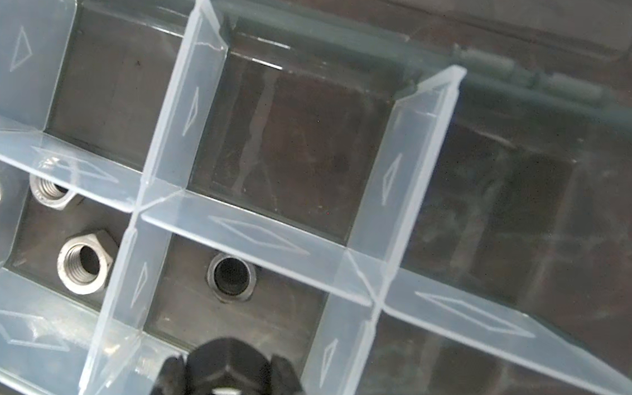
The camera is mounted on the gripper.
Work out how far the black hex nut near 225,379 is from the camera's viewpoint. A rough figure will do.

9cm.

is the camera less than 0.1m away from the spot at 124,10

No.

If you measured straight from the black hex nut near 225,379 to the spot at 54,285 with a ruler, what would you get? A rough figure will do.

12cm.

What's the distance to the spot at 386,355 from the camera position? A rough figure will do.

18cm.

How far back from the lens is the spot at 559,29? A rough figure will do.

17cm.

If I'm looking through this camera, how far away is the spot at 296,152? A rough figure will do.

16cm.

